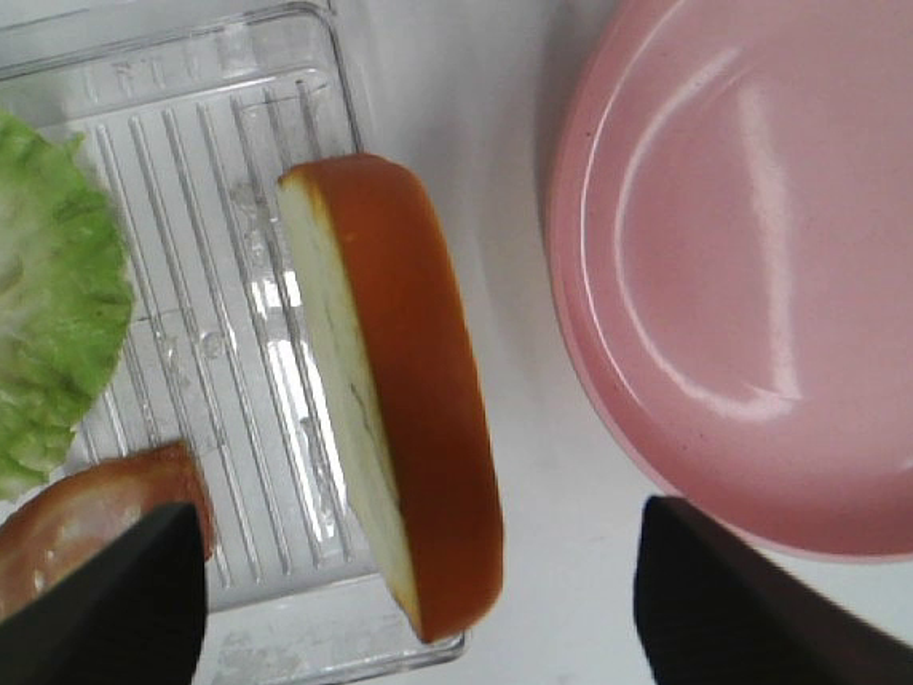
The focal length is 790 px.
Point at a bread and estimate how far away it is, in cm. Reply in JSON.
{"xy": [383, 312], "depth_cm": 13.0}
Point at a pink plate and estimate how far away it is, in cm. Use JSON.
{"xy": [738, 232], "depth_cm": 26.2}
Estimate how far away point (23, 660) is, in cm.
7.6
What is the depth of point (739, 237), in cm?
26.2
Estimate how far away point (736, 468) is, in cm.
27.0
